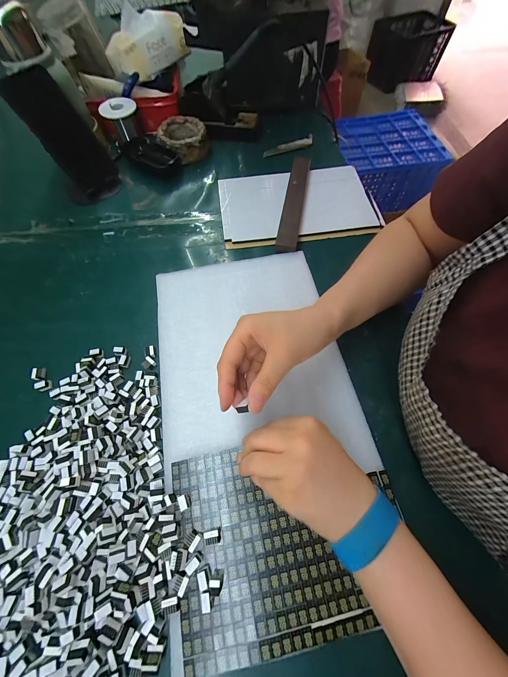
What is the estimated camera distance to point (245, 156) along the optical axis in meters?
0.490

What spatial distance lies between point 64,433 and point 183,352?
147 mm

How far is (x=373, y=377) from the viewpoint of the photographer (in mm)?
297

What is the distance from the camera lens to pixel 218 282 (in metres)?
0.345

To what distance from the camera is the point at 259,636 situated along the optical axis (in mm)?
192

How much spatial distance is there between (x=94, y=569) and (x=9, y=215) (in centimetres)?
51.5

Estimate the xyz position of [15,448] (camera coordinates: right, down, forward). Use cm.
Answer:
(-23.7, 10.9, 25.3)

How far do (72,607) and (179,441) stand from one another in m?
0.139

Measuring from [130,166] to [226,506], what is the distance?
0.541 m

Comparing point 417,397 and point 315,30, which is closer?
point 417,397

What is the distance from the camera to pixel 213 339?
1.021ft

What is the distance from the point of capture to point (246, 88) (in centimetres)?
48.5

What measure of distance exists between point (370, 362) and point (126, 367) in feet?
0.964

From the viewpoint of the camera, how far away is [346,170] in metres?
0.450

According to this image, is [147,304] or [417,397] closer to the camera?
[417,397]

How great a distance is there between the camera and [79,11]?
0.424 metres

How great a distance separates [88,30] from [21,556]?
757mm

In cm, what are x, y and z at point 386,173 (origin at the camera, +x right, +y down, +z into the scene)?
(50.9, -63.4, 97.7)

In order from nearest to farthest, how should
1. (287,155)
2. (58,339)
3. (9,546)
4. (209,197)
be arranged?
(9,546) → (58,339) → (209,197) → (287,155)

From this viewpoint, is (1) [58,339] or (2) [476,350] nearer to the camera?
(2) [476,350]

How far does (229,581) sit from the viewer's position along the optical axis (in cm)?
20.9

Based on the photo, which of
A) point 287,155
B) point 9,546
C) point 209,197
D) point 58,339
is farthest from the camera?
point 287,155

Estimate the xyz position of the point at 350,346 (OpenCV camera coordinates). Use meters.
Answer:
(0.122, 0.011, 0.324)
